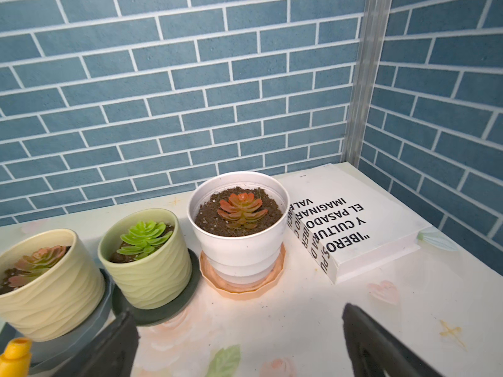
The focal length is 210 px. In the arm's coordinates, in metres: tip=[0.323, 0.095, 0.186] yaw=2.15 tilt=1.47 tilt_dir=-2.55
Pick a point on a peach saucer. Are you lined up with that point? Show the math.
Peach saucer: pixel (243, 290)
Where the gripper would land if lowered vertically: below the picture
Gap right in the picture ≈ -0.013 m
Gap up in the picture ≈ 0.135 m
Picture right, in the arm's axes = (cos(yaw), sin(yaw)) = (cos(2.15), sin(2.15)) = (-0.547, 0.837)
Picture up, in the arm's axes = (-sin(yaw), cos(yaw)) = (-0.837, -0.547)
Move = gap right · picture right + gap up · picture up = -0.013 · (-0.547, 0.837) + 0.135 · (-0.837, -0.547) = (-0.106, -0.085) m
New position = tip + move = (0.323, 0.095) + (-0.106, -0.085) = (0.217, 0.010) m
Distance to move = √((-0.106)² + (-0.085)²) = 0.136 m
Lined up (within 0.02 m)? 0.136 ≥ 0.02, so no
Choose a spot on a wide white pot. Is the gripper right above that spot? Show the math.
Wide white pot: pixel (239, 251)
Where the gripper would land if lowered vertically: below the picture
Gap right in the picture ≈ -0.007 m
Gap up in the picture ≈ 0.117 m
Picture right, in the arm's axes = (cos(yaw), sin(yaw)) = (cos(2.15), sin(2.15)) = (-0.547, 0.837)
Picture up, in the arm's axes = (-sin(yaw), cos(yaw)) = (-0.837, -0.547)
Move = gap right · picture right + gap up · picture up = -0.007 · (-0.547, 0.837) + 0.117 · (-0.837, -0.547) = (-0.094, -0.070) m
New position = tip + move = (0.323, 0.095) + (-0.094, -0.070) = (0.229, 0.025) m
Distance to move = √((-0.094)² + (-0.070)²) = 0.117 m
Lined up (within 0.02 m)? 0.117 ≥ 0.02, so no
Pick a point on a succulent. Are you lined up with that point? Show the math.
Succulent: pixel (239, 208)
Where the gripper would land if lowered vertically: below the picture
Gap right in the picture ≈ -0.005 m
Gap up in the picture ≈ 0.179 m
Picture right, in the arm's axes = (cos(yaw), sin(yaw)) = (cos(2.15), sin(2.15)) = (-0.547, 0.837)
Picture up, in the arm's axes = (-sin(yaw), cos(yaw)) = (-0.837, -0.547)
Move = gap right · picture right + gap up · picture up = -0.005 · (-0.547, 0.837) + 0.179 · (-0.837, -0.547) = (-0.147, -0.102) m
New position = tip + move = (0.323, 0.095) + (-0.147, -0.102) = (0.176, -0.007) m
Distance to move = √((-0.147)² + (-0.102)²) = 0.179 m
Lined up (within 0.02 m)? 0.179 ≥ 0.02, so no
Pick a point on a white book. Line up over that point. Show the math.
White book: pixel (364, 225)
Where the gripper would land if lowered vertically: below the picture
Gap right in the picture ≈ 0.182 m
Gap up in the picture ≈ 0.207 m
Picture right, in the arm's axes = (cos(yaw), sin(yaw)) = (cos(2.15), sin(2.15)) = (-0.547, 0.837)
Picture up, in the arm's axes = (-sin(yaw), cos(yaw)) = (-0.837, -0.547)
Move = gap right · picture right + gap up · picture up = 0.182 · (-0.547, 0.837) + 0.207 · (-0.837, -0.547) = (-0.273, 0.039) m
New position = tip + move = (0.323, 0.095) + (-0.273, 0.039) = (0.050, 0.134) m
Distance to move = √((-0.273)² + 0.039²) = 0.276 m
Already lined up (within 0.02 m)? 0.276 ≥ 0.02, so no
